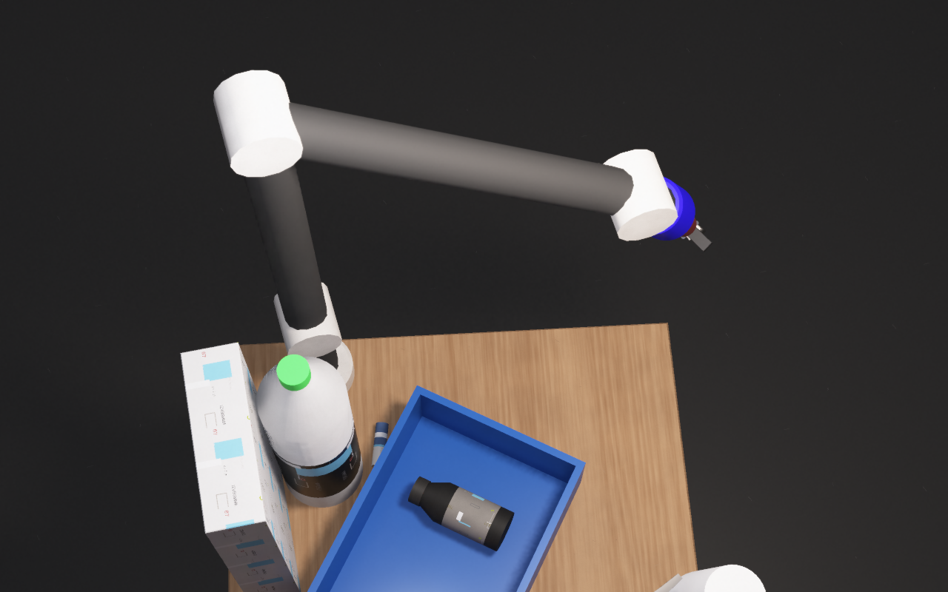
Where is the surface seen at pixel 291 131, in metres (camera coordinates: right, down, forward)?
(-0.141, -0.127, 1.125)

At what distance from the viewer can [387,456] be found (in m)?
1.54

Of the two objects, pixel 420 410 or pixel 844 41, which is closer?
pixel 420 410

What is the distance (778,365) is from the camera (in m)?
2.35

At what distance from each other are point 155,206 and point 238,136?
4.559 ft

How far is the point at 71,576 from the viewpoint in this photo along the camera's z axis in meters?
2.20

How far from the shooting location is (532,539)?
5.188 feet

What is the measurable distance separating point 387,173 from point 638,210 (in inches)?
9.29

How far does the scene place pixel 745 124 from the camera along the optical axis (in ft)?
8.29

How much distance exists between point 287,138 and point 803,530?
1.38m

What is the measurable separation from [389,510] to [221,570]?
2.312 feet

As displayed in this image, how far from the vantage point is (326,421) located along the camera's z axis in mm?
1380

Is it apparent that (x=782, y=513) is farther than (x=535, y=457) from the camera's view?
Yes

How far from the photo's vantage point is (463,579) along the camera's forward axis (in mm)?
1563

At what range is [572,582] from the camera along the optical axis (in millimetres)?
1565

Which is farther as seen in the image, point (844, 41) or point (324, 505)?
point (844, 41)

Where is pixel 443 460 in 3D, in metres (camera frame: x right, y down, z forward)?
(-0.034, 0.183, 1.616)

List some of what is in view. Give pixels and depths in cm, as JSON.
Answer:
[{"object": "bottle", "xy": [462, 511], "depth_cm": 154.7}, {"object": "box", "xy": [238, 472], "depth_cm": 129.3}]
